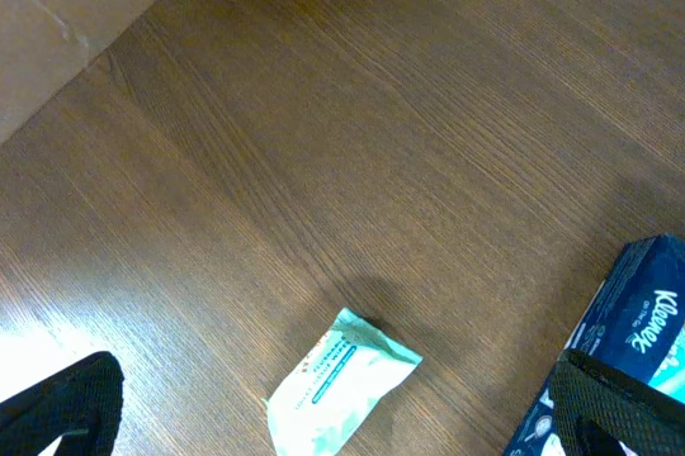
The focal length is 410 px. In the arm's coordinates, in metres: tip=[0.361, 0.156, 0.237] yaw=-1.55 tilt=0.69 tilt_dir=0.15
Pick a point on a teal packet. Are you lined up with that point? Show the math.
Teal packet: at (355, 365)
Where the gripper would land, going straight down: (381, 340)
Offset right in the image ≈ -0.018 m
Offset up in the image ≈ -0.017 m
Image right, in the arm's axes = (cos(yaw), sin(yaw)) = (cos(-1.55), sin(-1.55)) = (0.021, -1.000)
Image up, in the arm's axes = (-sin(yaw), cos(yaw)) = (1.000, 0.021)
Move = offset right × image right + offset up × image up = -0.018 × (0.021, -1.000) + (-0.017) × (1.000, 0.021) = (-0.017, 0.018) m
Goal = tip + move = (0.361, 0.156) + (-0.017, 0.018) = (0.344, 0.174) m
Distance to move = √((-0.017)² + 0.018²) = 0.025 m
Lined up (within 0.02 m)? 0.025 ≥ 0.02, so no
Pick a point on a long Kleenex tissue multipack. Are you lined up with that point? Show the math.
Long Kleenex tissue multipack: at (665, 327)
Where the gripper would land, going straight down: (381, 340)
Offset right in the image ≈ 0.180 m
Offset up in the image ≈ 0.010 m
Image right, in the arm's axes = (cos(yaw), sin(yaw)) = (cos(-1.55), sin(-1.55)) = (0.021, -1.000)
Image up, in the arm's axes = (-sin(yaw), cos(yaw)) = (1.000, 0.021)
Move = offset right × image right + offset up × image up = 0.180 × (0.021, -1.000) + 0.010 × (1.000, 0.021) = (0.014, -0.180) m
Goal = tip + move = (0.361, 0.156) + (0.014, -0.180) = (0.375, -0.024) m
Distance to move = √(0.014² + (-0.180)²) = 0.181 m
Lined up (within 0.02 m)? 0.181 ≥ 0.02, so no
